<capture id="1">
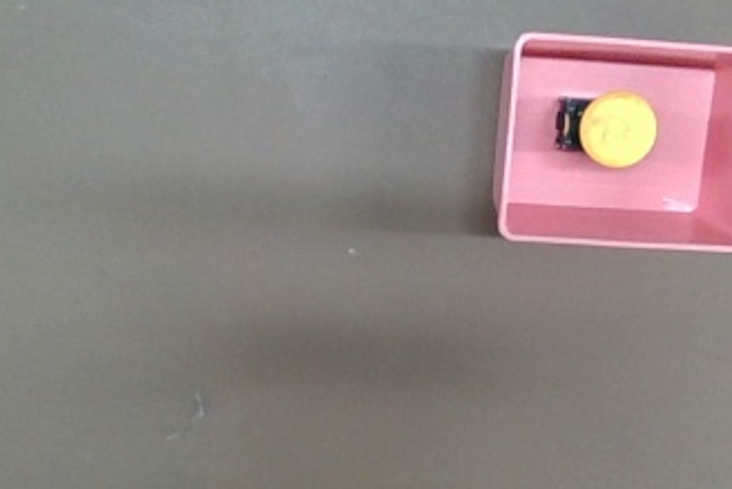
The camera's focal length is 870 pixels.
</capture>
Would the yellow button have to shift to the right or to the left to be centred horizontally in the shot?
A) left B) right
A
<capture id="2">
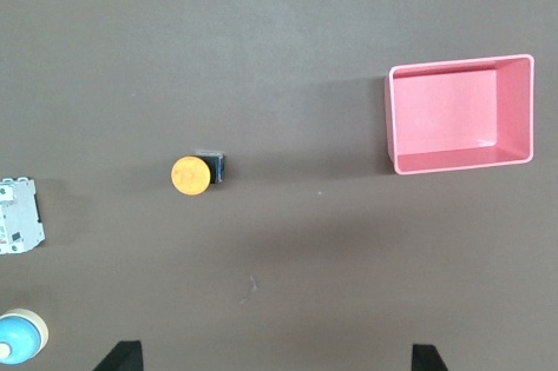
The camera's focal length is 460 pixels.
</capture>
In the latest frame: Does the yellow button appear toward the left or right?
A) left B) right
A
